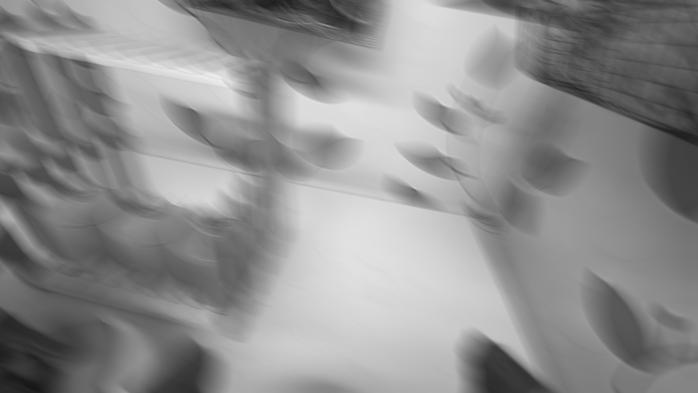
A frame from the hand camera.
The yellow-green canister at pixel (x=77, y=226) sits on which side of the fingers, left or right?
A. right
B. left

B.

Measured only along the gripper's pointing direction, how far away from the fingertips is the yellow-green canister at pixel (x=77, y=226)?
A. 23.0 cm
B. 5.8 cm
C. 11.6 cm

A.

